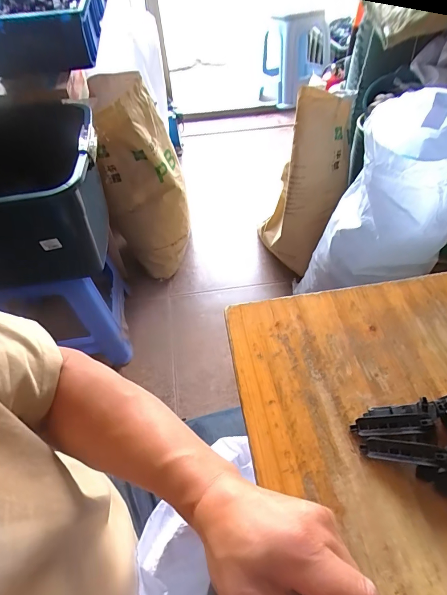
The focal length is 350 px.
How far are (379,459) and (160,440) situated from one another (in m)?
0.210

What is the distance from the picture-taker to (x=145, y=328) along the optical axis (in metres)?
1.431

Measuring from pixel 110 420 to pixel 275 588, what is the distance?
0.175 metres

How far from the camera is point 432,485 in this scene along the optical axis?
32.6cm

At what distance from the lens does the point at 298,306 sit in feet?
1.480

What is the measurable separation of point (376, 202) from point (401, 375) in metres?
0.542

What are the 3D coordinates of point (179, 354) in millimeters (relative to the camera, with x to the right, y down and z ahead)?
(-162, 212, 1308)

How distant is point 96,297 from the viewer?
1049 millimetres

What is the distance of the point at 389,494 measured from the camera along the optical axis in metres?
0.325

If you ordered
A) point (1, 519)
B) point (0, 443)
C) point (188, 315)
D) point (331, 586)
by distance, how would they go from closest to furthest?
point (331, 586) < point (1, 519) < point (0, 443) < point (188, 315)

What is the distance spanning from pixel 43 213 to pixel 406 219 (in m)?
0.794

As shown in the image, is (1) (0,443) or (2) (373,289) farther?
(2) (373,289)

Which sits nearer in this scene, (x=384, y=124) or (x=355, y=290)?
(x=355, y=290)

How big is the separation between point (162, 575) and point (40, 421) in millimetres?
241

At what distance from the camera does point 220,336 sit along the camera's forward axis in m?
1.306

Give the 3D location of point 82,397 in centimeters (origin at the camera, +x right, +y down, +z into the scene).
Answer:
(-12.5, 8.9, 31.3)

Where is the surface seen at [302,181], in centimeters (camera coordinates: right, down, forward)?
(26.3, -38.9, 118.1)

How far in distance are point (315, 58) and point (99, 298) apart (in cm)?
188.4

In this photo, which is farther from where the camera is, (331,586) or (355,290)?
(355,290)

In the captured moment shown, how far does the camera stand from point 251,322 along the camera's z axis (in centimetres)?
44.4

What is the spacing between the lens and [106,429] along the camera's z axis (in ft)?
0.994

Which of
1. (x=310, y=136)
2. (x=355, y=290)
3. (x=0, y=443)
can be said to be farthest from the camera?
(x=310, y=136)

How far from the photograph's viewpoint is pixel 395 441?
13.19 inches
